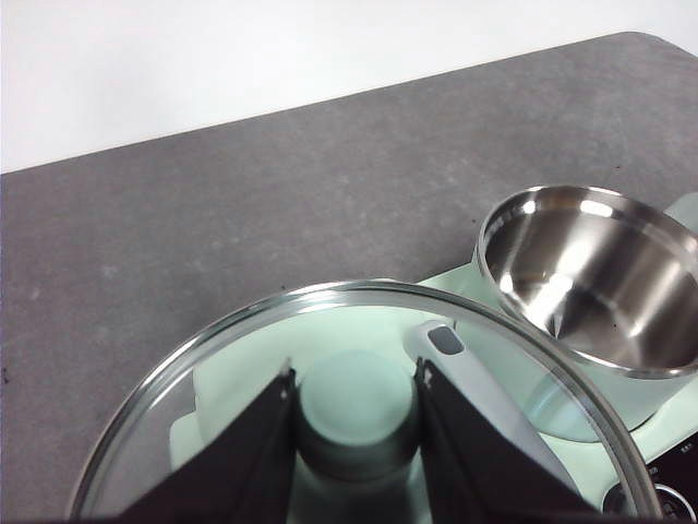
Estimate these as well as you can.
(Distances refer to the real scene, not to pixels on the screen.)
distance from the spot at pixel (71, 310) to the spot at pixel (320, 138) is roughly 346 mm
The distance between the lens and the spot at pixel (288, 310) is 180 mm.
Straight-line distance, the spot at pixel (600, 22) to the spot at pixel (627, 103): 215 mm.
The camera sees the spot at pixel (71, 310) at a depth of 437 mm.
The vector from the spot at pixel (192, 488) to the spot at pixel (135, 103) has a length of 589 mm.
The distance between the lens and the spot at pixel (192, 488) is 73 mm.
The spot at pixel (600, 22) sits 844 mm from the camera.
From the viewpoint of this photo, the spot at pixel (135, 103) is 571 mm away.
